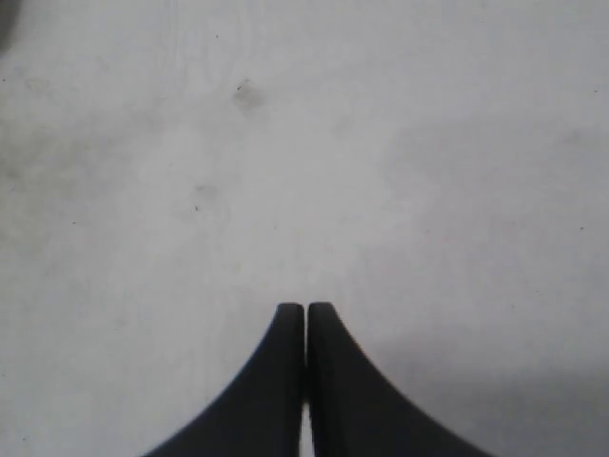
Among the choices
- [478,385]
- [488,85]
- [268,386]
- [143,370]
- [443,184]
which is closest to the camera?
[268,386]

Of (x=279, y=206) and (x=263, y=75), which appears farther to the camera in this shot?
(x=263, y=75)

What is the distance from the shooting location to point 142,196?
22.9 centimetres

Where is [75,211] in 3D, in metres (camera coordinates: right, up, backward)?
(-0.114, -0.003, -0.231)

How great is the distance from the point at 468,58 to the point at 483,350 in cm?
14.8

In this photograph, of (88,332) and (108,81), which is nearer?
(88,332)

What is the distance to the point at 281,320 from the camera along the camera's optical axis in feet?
0.34

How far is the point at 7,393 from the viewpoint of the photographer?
18.8 centimetres

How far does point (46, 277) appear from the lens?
21.4 centimetres

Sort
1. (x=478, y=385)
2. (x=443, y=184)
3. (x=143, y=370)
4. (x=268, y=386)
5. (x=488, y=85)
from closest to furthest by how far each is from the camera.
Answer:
(x=268, y=386) → (x=478, y=385) → (x=143, y=370) → (x=443, y=184) → (x=488, y=85)

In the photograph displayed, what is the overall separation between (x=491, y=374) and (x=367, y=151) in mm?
108

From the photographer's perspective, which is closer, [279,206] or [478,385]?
[478,385]

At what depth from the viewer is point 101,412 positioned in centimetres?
17.7

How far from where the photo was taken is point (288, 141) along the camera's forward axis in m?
0.23

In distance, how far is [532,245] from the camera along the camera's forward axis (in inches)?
7.15

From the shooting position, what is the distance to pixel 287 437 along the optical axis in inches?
2.49

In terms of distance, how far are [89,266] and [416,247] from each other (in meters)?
0.14

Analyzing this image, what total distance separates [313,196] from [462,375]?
9.5cm

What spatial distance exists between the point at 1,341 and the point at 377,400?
191mm

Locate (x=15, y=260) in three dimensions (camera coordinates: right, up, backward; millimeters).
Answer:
(-137, -25, -222)

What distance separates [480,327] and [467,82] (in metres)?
0.12

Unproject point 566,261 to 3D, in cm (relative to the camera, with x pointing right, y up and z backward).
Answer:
(9.7, -2.0, -17.6)

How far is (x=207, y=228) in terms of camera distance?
21.2 centimetres
